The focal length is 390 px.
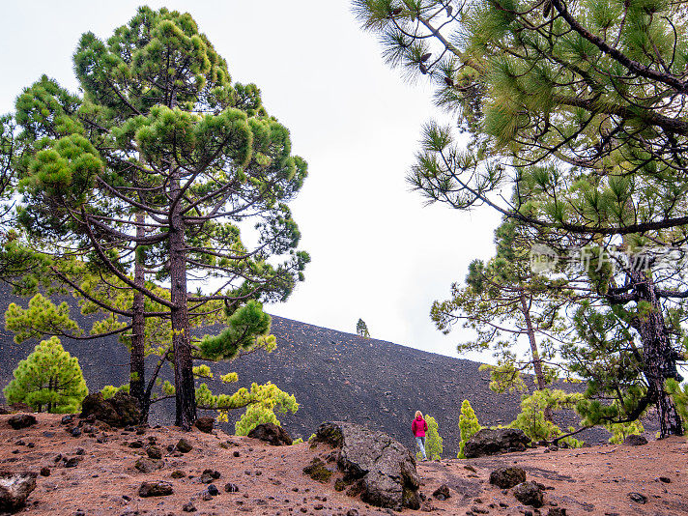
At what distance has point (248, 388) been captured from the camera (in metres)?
20.8

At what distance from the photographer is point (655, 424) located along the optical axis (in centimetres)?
2091

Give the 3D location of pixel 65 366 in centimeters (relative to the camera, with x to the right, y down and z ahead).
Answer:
(-545, 213, 782)

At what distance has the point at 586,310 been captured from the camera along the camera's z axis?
6595mm

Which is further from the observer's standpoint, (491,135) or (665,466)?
(665,466)

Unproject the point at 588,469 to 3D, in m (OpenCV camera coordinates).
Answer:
(3.37, 2.90, 5.23)

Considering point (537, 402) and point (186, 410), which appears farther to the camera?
point (537, 402)

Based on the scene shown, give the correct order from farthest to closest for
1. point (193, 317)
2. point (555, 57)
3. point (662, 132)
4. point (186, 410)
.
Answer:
point (193, 317) > point (186, 410) > point (662, 132) > point (555, 57)

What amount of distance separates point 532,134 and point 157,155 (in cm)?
479

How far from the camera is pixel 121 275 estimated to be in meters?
5.80

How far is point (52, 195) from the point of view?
15.1 feet

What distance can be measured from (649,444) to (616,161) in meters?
5.10

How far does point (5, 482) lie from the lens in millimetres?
3027

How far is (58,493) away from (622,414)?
7895 millimetres

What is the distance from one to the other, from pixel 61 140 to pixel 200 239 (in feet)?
14.8

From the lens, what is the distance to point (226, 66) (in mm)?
9254

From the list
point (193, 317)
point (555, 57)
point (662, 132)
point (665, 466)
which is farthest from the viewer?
point (193, 317)

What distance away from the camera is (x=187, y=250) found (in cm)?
720

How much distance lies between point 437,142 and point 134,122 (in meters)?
4.15

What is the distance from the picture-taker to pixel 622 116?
135 inches

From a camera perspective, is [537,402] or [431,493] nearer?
[431,493]

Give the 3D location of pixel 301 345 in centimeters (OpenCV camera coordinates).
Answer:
(-289, 596, 2657)

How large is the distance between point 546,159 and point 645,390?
5067mm
